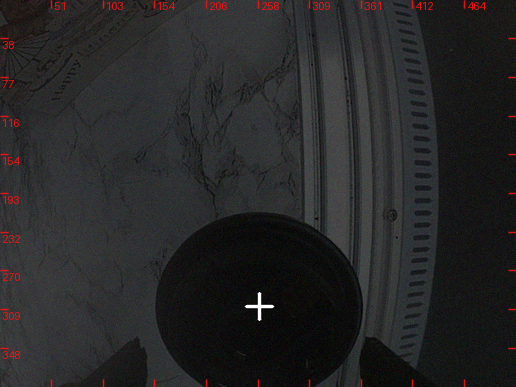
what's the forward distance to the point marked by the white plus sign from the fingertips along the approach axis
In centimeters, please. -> 1.5
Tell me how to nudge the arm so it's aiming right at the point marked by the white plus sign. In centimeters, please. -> right by 0.2, then up by 1.2
